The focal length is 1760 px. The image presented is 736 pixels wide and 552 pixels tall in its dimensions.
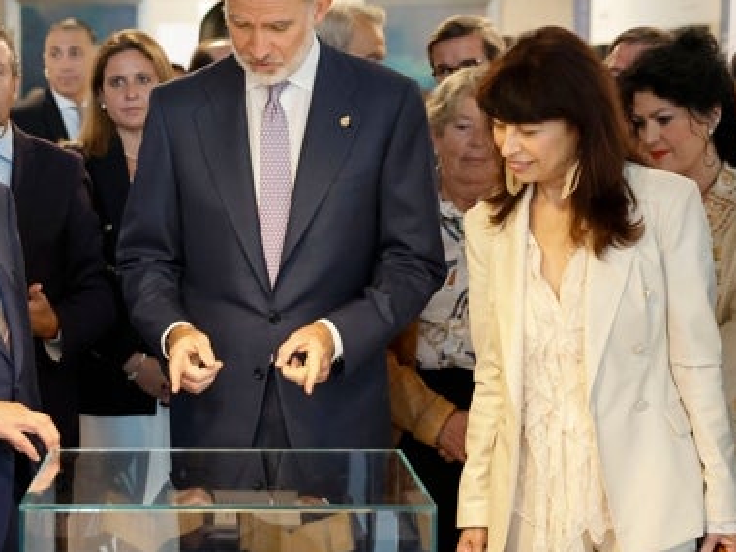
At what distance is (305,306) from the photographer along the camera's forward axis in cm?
372

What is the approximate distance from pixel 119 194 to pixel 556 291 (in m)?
2.40

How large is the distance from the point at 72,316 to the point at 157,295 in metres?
0.94

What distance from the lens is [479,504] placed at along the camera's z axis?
3.66 m

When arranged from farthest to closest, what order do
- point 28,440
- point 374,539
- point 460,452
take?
point 460,452 > point 28,440 > point 374,539

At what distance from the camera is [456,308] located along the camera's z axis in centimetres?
457

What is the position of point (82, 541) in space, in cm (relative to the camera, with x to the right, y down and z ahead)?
(-37, 35, 229)

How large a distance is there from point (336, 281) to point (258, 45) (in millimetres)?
524

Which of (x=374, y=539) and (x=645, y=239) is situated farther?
(x=645, y=239)

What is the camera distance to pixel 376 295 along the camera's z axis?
3.67m

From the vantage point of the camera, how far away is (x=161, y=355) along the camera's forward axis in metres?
3.78

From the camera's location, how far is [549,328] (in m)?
3.54

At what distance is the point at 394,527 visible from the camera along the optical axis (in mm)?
2296

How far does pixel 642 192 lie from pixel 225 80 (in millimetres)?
937

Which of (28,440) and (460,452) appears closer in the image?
(28,440)

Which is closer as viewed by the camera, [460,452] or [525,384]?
[525,384]

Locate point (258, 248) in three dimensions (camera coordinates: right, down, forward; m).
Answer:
(-0.23, -0.06, 3.73)

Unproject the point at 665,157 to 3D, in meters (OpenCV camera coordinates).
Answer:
(0.78, -0.31, 4.68)

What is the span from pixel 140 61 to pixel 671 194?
2.72 m

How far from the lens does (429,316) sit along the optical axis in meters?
4.58

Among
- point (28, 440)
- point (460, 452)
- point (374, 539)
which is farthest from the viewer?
point (460, 452)

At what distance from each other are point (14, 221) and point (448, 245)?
1.32 meters

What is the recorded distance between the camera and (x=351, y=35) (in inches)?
237
